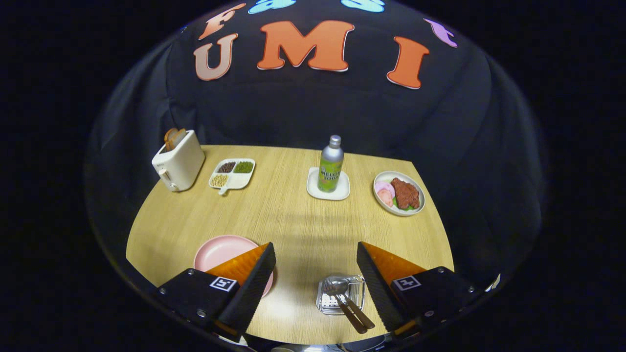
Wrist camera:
Which is at less depth: the green bottle @ (330, 165) or the surface at (250, 263)? -> the surface at (250, 263)
Which is at less depth: the surface at (254, 178) or the pink plate @ (220, 250)? -> the pink plate @ (220, 250)
Which is at less depth: the surface at (437, 176) or the surface at (198, 264)? -> the surface at (198, 264)
Which is at less depth: the surface at (241, 158) or the surface at (239, 245)? -> the surface at (239, 245)
The surface at (437, 176) is how far from the green bottle @ (330, 165)? -> 75.5 centimeters
